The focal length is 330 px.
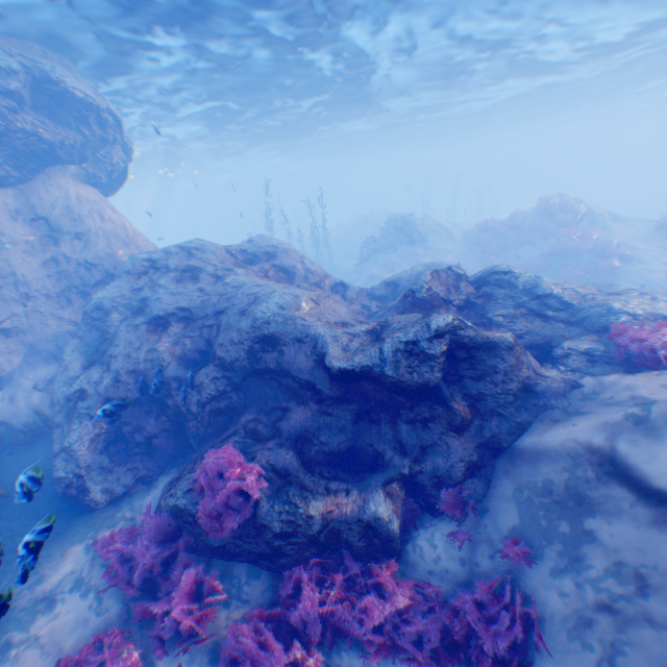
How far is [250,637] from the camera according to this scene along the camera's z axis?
15.1 feet

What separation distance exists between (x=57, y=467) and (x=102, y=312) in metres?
4.39

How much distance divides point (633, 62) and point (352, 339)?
34.0m

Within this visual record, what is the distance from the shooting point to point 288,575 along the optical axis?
5406 millimetres

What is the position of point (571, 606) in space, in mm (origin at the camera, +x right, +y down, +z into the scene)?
(3110, 3559, 4355)

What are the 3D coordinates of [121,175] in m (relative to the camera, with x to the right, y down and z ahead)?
(-9.35, -6.96, 14.70)

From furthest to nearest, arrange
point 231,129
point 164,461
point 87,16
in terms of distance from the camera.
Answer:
1. point 231,129
2. point 87,16
3. point 164,461

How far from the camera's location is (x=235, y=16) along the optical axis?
38.6 ft

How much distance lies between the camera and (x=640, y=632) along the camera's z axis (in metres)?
3.83

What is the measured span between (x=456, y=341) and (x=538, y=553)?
344cm

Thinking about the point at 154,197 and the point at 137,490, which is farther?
the point at 154,197

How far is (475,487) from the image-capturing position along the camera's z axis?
20.0 feet

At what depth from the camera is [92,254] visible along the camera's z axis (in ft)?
39.6

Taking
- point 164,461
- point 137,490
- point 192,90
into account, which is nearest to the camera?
point 137,490

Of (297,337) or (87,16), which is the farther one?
(87,16)

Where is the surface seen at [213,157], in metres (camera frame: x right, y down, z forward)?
(-13.57, -19.80, 37.59)

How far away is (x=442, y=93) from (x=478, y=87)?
268 centimetres

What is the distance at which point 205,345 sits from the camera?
8773mm

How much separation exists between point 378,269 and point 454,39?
41.4ft

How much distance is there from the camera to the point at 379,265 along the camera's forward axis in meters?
24.1

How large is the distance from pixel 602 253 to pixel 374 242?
14.4 meters

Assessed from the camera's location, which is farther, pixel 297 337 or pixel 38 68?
pixel 38 68

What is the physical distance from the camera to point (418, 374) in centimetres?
596
